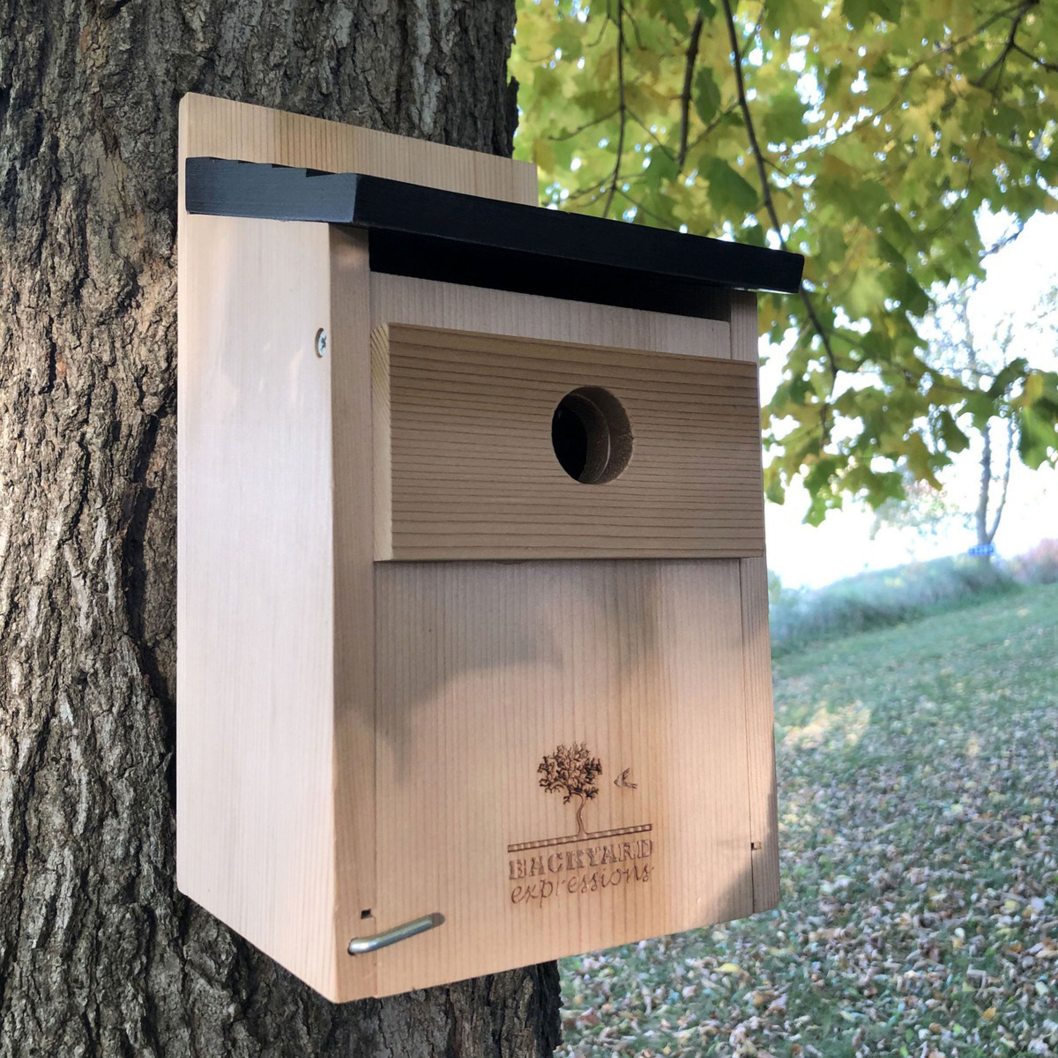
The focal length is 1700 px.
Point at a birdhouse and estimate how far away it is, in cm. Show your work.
Location: (462, 559)
Edge pixels: (399, 140), (520, 965)
Size in pixels = √((520 - 399)² + (965 - 140)²) = 834 px
Real size ≈ 31.5 cm
Distance = focal length · real size / size in pixels = 1700 · 31.5 / 834 = 64.2 cm
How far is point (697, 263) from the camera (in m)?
0.68
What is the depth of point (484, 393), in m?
0.62
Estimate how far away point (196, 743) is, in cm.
70.9
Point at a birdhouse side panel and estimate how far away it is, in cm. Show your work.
Location: (256, 586)
Edge pixels: (251, 221), (267, 951)
Size in pixels = √((267 - 251)² + (951 - 221)²) = 730 px
Real size ≈ 28.2 cm
Distance = focal length · real size / size in pixels = 1700 · 28.2 / 730 = 65.7 cm
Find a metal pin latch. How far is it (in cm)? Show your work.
Location: (395, 934)
Edge pixels: (349, 950), (443, 916)
Size in pixels = √((443 - 349)² + (950 - 916)²) = 100 px
Real size ≈ 3.5 cm
Distance = focal length · real size / size in pixels = 1700 · 3.5 / 100 = 59.5 cm
